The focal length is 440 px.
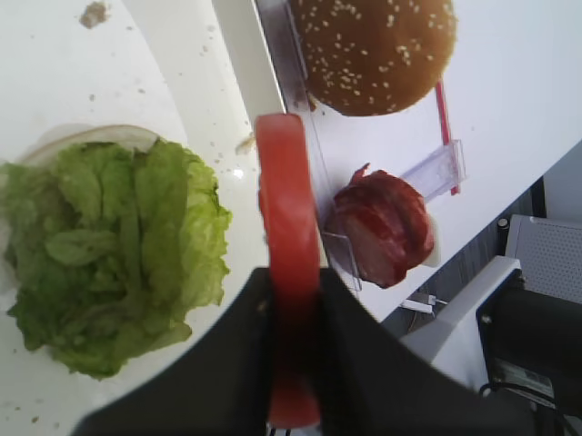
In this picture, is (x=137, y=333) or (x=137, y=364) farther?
(x=137, y=364)

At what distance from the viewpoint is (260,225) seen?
0.267 meters

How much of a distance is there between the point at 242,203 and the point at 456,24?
142 mm

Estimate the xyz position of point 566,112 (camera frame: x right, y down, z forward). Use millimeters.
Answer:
(329, -101, 539)

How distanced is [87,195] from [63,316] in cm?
4.6

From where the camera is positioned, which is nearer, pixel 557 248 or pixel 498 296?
pixel 498 296

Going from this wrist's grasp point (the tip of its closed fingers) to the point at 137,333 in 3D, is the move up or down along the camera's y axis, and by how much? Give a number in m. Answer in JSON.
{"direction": "down", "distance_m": 0.029}

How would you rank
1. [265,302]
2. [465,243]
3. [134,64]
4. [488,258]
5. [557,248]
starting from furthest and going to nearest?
[488,258] > [557,248] > [465,243] > [134,64] > [265,302]

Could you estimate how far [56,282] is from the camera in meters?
0.161

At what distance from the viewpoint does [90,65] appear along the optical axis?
0.198 m

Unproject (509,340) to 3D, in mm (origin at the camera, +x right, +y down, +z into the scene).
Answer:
(190, 126, 393)

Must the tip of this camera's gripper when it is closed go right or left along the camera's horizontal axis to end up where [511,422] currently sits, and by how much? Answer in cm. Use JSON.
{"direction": "right", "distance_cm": 2.5}

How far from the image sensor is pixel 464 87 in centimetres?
39.6

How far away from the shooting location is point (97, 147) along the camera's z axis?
0.616 ft

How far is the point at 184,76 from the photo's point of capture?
0.226 m

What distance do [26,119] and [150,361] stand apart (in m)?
0.129

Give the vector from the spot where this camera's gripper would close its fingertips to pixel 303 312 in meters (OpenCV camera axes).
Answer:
(0.002, 0.000, -0.014)

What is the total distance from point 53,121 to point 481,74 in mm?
361

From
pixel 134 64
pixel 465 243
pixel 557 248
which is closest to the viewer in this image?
pixel 134 64

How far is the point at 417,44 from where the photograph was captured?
203mm

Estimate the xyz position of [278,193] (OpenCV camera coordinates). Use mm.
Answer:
(-3, -1, 106)

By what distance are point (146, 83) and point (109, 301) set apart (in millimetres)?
106

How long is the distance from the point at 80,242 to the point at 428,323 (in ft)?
1.090

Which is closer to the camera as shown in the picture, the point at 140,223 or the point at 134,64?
the point at 140,223

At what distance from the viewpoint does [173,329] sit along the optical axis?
203 mm

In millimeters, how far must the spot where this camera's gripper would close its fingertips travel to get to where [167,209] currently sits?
86

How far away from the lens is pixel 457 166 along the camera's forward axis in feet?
1.282
